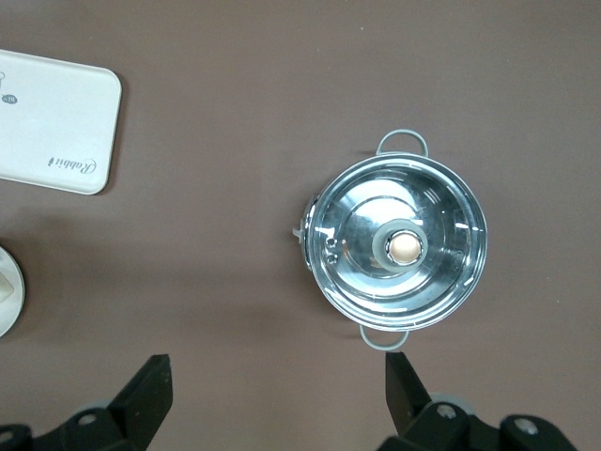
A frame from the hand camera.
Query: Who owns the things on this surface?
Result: The photo can't tell.
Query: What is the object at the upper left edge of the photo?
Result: It is a flat white object with rounded corners and some small writing on it, partly cut off by the edge.
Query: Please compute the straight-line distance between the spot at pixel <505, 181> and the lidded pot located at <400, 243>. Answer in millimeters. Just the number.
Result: 293
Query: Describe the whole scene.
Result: A shiny metal pot with a clear lid sits on a plain brownish surface, seen from above. Two white objects are partly in view along the left edge. Black gripper fingers reach in from the bottom.
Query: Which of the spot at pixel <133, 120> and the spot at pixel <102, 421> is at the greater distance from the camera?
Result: spot at pixel <133, 120>
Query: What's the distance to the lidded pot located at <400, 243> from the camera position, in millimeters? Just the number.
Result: 442
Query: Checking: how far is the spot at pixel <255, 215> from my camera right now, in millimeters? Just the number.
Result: 631
